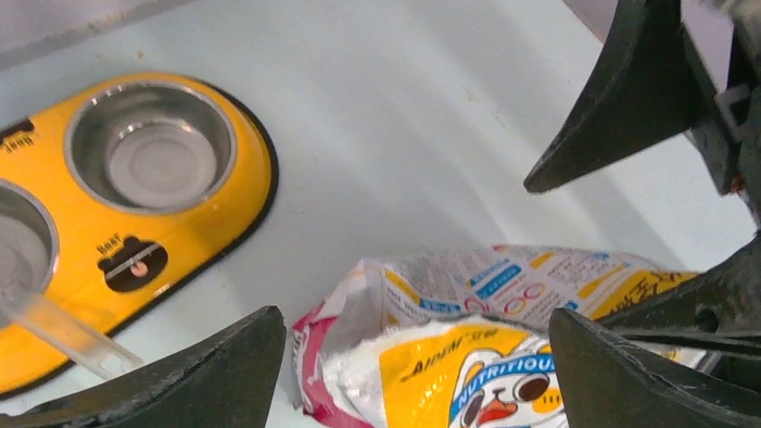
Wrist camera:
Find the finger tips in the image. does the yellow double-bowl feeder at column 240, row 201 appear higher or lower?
higher
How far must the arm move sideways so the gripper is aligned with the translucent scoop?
26.7 centimetres to the left
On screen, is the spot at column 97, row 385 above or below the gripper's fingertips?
below
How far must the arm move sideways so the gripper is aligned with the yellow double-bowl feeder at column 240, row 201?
16.7 centimetres to the left
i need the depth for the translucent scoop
34.1 centimetres
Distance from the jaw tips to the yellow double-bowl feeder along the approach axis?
24.6 centimetres
